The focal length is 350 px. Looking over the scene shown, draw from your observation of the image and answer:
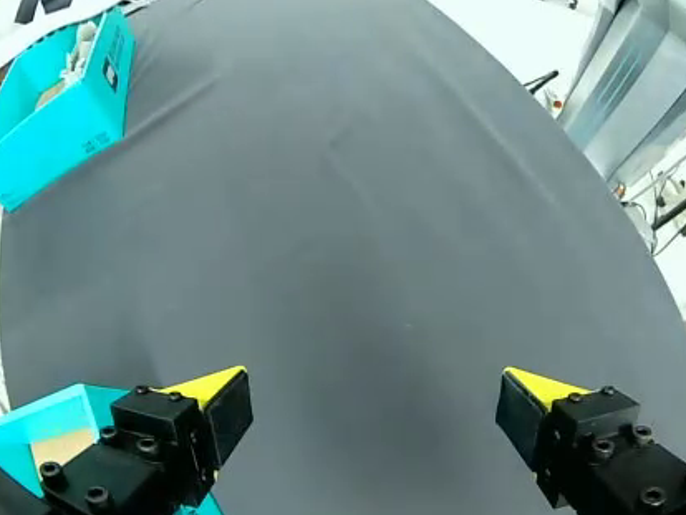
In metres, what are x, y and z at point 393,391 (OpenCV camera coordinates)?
(0.048, 0.135, 0.331)

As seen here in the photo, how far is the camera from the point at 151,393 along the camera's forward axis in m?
0.077

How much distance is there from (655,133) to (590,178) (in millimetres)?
375

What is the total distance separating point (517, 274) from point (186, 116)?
20.46 inches

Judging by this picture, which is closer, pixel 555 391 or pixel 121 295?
pixel 555 391

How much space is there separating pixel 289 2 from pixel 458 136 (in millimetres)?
501

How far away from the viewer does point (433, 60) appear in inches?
20.20

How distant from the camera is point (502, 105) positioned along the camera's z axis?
473 millimetres

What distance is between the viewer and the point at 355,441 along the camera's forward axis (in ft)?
1.028

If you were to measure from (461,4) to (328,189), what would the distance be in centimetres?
233.4

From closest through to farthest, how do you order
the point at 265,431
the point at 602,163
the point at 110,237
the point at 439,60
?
the point at 265,431 < the point at 110,237 < the point at 439,60 < the point at 602,163

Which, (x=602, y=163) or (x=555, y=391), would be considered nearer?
(x=555, y=391)

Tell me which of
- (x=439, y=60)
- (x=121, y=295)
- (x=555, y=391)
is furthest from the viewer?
(x=439, y=60)

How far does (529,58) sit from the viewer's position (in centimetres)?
160.7

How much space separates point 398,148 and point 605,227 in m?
0.318

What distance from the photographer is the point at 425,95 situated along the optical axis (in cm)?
47.9

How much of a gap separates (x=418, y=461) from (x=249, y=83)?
56.6cm

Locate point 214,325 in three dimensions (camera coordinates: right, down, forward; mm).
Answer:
(-141, 74, 360)

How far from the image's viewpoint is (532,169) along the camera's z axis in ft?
1.398

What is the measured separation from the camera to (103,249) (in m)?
0.397

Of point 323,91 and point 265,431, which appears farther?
point 323,91

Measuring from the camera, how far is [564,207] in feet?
1.323

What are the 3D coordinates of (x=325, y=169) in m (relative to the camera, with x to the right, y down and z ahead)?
(-0.023, -0.110, 0.430)
